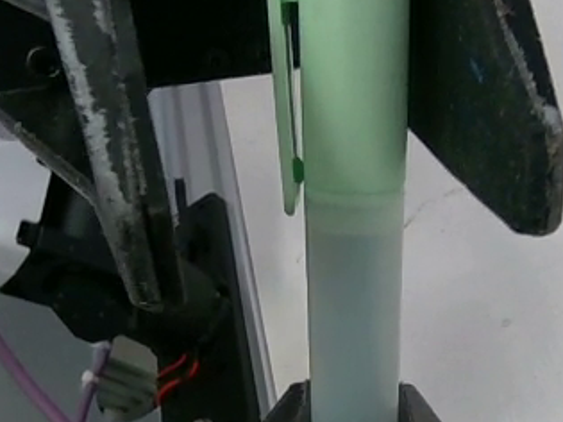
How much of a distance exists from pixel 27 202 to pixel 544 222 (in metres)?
0.331

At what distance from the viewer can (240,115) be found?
59.1 cm

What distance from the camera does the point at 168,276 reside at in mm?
75

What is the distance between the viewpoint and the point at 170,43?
5.70 inches

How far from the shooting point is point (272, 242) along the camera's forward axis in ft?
1.619

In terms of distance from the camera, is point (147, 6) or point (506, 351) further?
point (506, 351)

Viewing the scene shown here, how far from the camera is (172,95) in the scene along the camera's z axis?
65.9 centimetres

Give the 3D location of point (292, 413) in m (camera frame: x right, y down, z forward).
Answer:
(0.002, 0.034, 0.117)

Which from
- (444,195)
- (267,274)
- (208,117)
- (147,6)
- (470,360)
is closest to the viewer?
(147,6)

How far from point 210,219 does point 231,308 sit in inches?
3.46

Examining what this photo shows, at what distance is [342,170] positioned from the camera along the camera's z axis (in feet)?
0.297

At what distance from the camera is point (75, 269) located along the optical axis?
1.226 feet

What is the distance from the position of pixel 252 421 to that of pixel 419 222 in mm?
155

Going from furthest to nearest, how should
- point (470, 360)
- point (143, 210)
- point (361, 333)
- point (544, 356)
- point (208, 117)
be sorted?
point (208, 117) > point (470, 360) > point (544, 356) > point (361, 333) > point (143, 210)

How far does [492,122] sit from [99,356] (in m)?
0.484

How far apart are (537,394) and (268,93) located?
34.2 centimetres

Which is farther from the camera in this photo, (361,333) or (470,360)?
(470,360)

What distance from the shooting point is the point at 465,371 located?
0.353 meters

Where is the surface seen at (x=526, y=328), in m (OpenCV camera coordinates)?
(0.125, 0.059, 0.344)

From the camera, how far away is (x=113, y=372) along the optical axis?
1.656 ft

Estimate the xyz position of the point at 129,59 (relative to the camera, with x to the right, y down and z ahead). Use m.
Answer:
(-0.015, -0.015, 0.074)

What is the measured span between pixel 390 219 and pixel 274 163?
441 millimetres

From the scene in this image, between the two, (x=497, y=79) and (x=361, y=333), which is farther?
(x=361, y=333)
